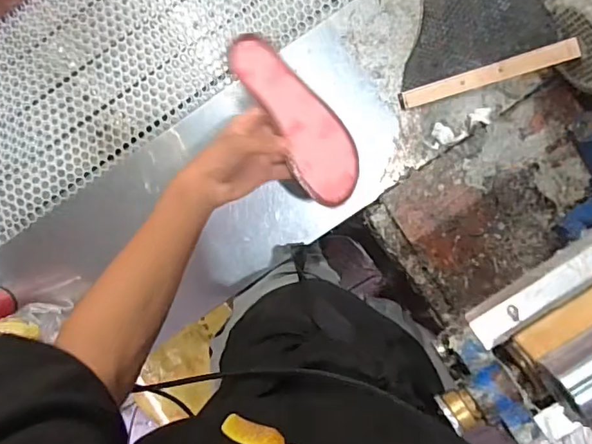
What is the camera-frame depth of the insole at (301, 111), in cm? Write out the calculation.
Edge pixels: (245, 35), (345, 203)
Actual size across the line of sight ≈ 22.9 cm
Apparent size = √((345 - 245)² + (203 - 35)²) = 196 px
Focal length ≈ 500 px
Depth = focal length · actual size / apparent size = 500 · 22.9 / 196 = 58.4 cm
